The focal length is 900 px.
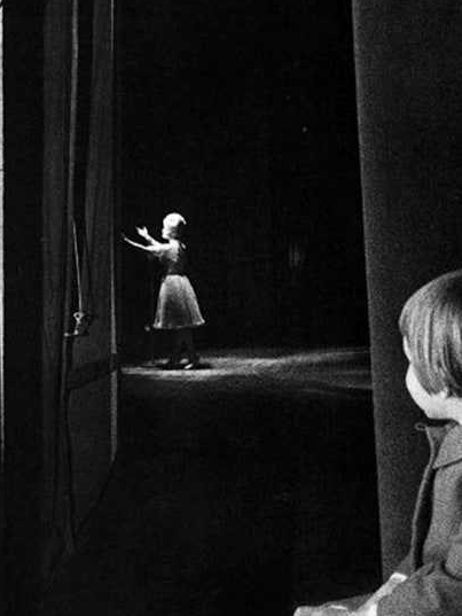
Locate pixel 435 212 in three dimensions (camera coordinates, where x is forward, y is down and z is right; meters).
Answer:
(1.53, -0.16, 0.35)

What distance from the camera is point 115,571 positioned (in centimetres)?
289

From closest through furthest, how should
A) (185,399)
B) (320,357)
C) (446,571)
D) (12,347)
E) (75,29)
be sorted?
(446,571) < (12,347) < (75,29) < (185,399) < (320,357)

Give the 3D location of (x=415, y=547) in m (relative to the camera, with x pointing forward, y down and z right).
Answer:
(1.16, 0.32, 0.24)

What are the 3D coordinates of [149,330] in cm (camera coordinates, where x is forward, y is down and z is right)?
(766, 20, -68)

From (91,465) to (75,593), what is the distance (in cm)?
111

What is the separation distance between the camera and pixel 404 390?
154cm

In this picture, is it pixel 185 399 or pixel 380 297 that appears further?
pixel 185 399

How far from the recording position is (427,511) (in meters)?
1.15

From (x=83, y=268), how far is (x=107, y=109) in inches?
30.5

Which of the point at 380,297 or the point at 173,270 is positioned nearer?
the point at 380,297

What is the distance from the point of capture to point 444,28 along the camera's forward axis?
1545 mm

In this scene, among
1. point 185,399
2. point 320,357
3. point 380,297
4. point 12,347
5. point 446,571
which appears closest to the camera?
point 446,571

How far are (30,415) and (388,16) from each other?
1384mm

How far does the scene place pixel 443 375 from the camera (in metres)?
1.09

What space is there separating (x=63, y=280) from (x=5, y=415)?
58 centimetres

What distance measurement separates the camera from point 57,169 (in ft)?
8.47

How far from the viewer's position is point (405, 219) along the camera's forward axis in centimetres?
153

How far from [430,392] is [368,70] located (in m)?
0.67

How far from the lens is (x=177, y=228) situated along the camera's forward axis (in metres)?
6.68

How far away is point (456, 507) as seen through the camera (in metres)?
1.07

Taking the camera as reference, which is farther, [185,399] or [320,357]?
[320,357]

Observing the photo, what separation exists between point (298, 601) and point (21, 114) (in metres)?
1.53
